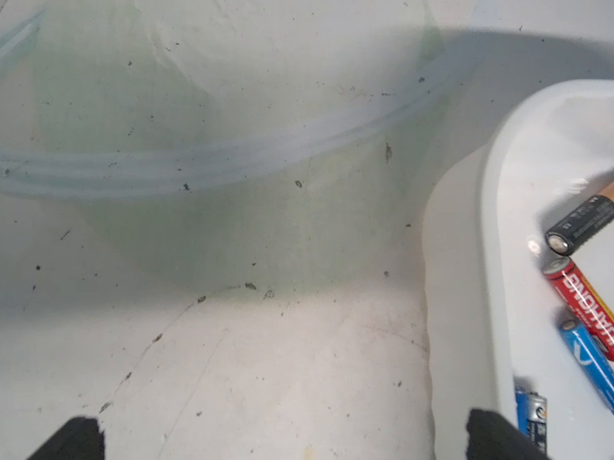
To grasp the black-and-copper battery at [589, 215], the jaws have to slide right.
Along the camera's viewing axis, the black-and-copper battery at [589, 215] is 7.8in out.
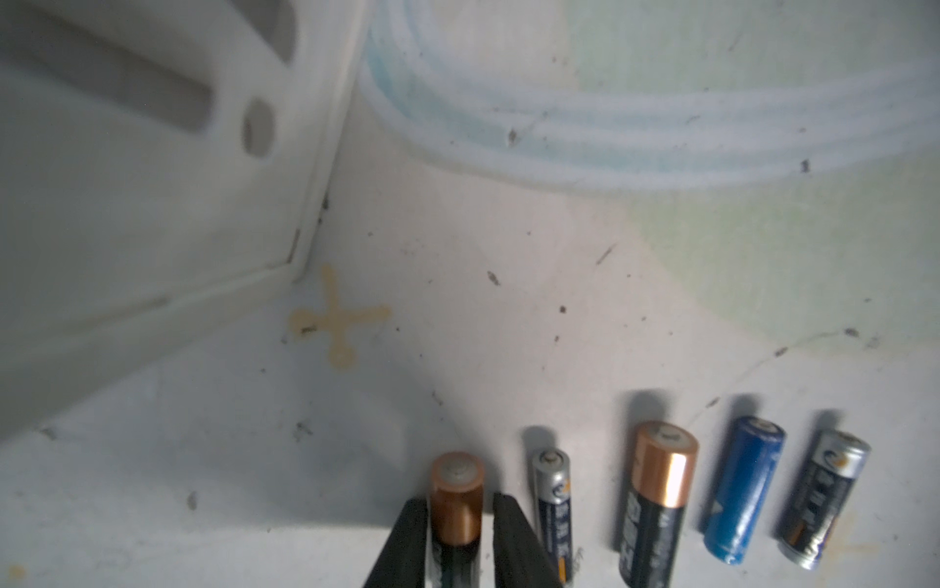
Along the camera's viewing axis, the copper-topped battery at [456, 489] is 3.2in out.
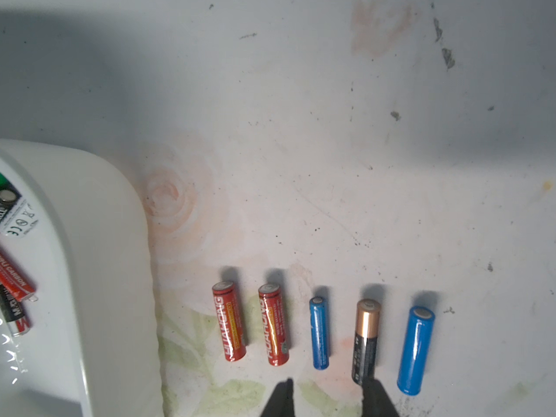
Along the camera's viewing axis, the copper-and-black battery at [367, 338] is 6.7in out.
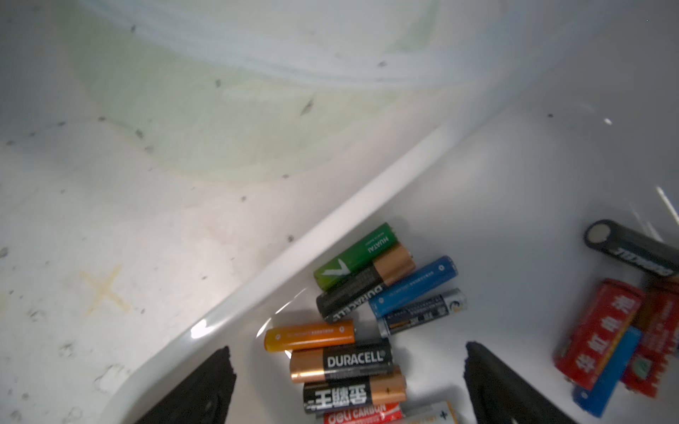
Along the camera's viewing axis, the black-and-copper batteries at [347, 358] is 4.4in out.
